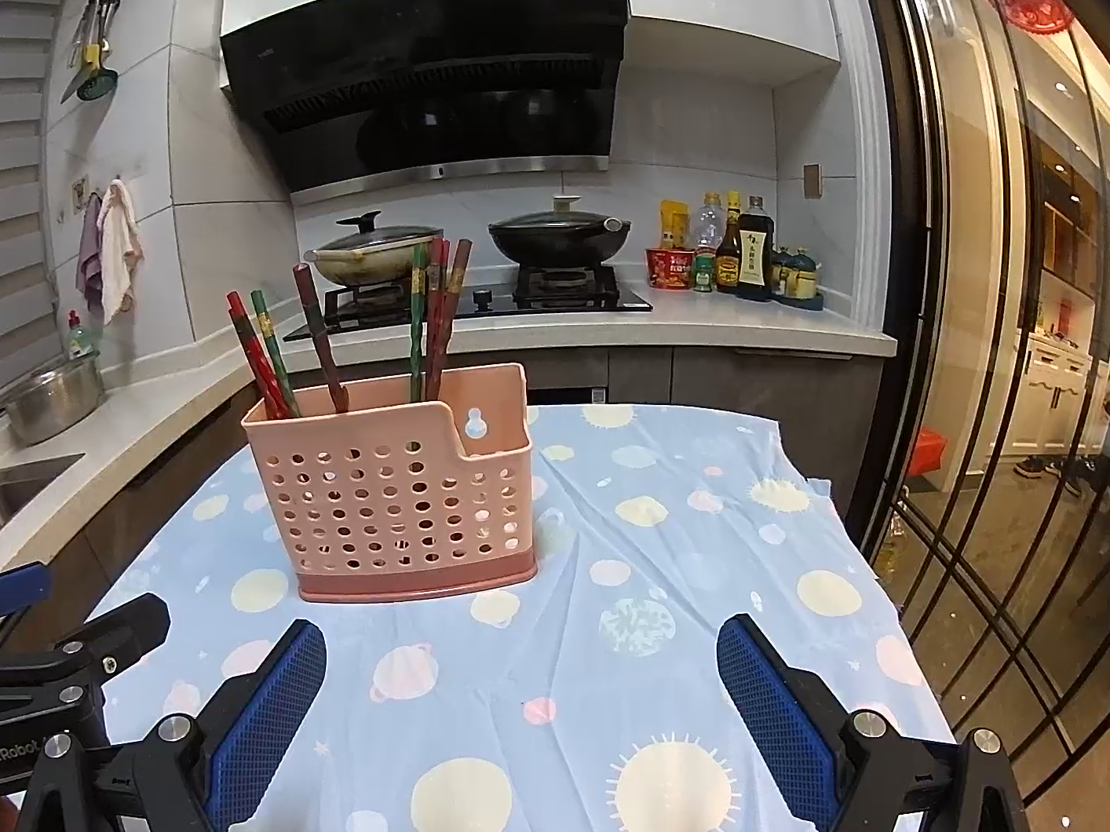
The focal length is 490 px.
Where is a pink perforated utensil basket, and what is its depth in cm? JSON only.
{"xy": [391, 498], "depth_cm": 30.0}
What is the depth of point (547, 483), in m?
0.466
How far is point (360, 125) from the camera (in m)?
0.928
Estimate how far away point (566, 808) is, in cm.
20.4
